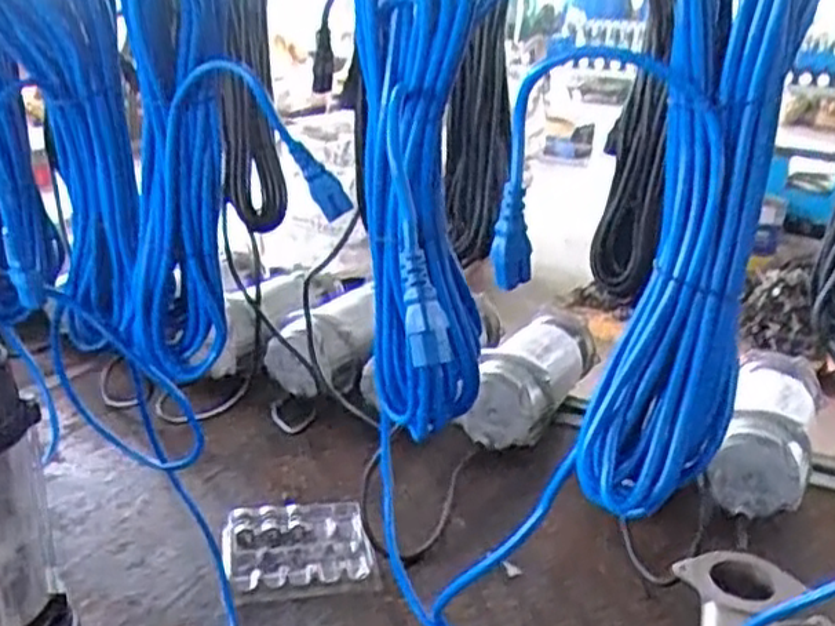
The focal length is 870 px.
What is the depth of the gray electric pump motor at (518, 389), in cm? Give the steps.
Edges: (569, 313), (475, 443)
True size ≈ 23.7 cm
Apparent size = √((569 − 475)² + (443 − 313)²) = 160 px
Distance = focal length × true size ÷ apparent size = 870 × 23.7 ÷ 160 = 128.9 cm
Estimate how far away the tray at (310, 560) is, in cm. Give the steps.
Edges: (223, 560), (371, 544)
True size ≈ 17.1 cm
Apparent size = √((371 − 223)² + (560 − 544)²) = 149 px
Distance = focal length × true size ÷ apparent size = 870 × 17.1 ÷ 149 = 99.8 cm
